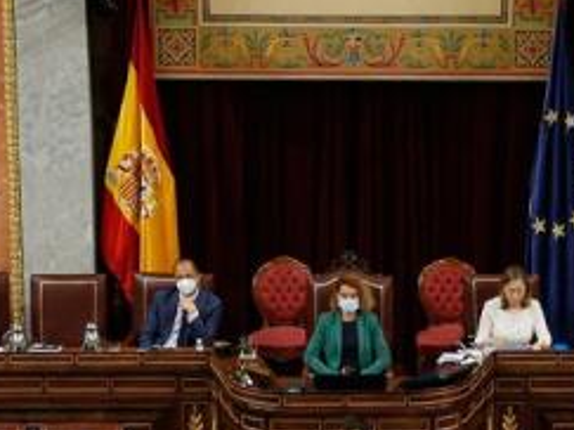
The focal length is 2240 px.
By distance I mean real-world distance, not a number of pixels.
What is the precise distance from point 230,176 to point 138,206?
72cm

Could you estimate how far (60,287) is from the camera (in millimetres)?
11903

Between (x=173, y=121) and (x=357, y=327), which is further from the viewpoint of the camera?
(x=173, y=121)

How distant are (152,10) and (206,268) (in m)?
1.54

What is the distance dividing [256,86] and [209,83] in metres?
0.28

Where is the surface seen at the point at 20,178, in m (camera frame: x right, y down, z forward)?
(-1.45, -0.20, 12.29)

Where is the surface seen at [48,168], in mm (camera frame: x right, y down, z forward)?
(-1299, -251, 12271)

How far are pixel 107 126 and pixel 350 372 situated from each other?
2898mm

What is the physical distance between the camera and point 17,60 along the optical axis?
12.2m

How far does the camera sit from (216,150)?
12939 mm

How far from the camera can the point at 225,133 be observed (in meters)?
12.9

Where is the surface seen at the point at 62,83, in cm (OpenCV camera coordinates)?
(-121, -71, 1219)

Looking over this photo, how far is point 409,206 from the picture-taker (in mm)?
12969

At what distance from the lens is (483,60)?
1265 cm

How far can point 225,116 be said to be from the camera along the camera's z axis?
1290 cm

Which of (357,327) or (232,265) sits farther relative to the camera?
(232,265)

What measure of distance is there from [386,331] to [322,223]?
4.60 feet

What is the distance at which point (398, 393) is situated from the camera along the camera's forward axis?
33.7 ft

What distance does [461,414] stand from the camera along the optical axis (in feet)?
34.0

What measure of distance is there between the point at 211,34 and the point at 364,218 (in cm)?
140
